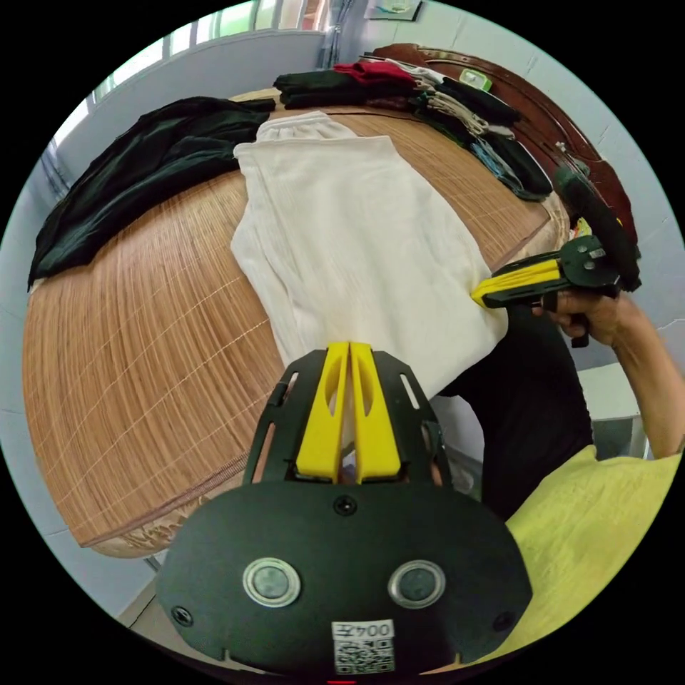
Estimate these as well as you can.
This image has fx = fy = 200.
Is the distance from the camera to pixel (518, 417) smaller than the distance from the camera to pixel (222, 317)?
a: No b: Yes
a
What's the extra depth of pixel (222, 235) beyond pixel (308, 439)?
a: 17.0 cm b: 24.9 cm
a
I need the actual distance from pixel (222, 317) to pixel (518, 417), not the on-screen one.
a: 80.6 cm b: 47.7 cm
b
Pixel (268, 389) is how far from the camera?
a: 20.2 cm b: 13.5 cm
a
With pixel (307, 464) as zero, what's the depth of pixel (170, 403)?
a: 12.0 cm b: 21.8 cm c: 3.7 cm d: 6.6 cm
a
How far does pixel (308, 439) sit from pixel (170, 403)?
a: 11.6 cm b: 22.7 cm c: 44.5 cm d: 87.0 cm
b
